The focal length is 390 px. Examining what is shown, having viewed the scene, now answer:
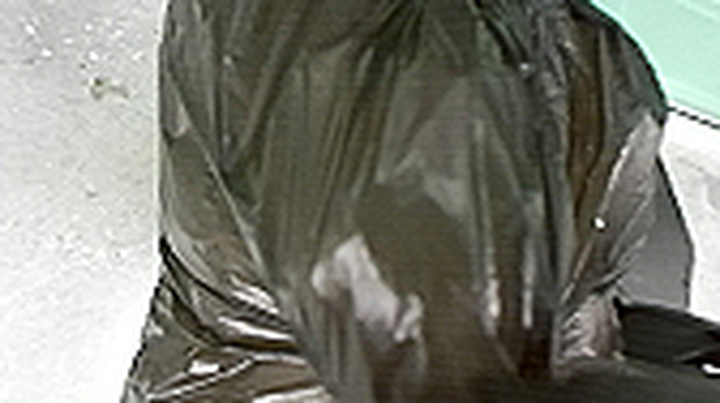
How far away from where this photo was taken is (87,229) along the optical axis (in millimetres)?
615

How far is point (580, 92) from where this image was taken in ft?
0.449

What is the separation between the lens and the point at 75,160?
616mm

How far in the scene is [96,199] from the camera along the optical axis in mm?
621

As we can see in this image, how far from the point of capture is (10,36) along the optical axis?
0.618m

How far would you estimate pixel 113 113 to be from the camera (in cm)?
64.3

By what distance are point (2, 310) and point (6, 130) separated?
0.273 meters

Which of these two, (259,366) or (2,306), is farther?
(2,306)

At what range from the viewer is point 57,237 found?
602 millimetres

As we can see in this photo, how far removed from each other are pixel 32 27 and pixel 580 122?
82.6cm

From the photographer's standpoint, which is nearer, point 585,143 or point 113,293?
point 585,143

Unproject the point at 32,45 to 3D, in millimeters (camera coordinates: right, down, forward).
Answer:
(-527, -252, 624)

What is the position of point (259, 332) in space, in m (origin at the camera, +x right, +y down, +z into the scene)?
(-0.036, 0.047, 0.140)

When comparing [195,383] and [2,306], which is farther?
[2,306]

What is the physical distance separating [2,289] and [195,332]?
0.643 m

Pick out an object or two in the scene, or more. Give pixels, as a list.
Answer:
- dark trash bag (452,160)

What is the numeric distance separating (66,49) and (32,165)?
20.0 centimetres

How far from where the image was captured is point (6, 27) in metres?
0.619
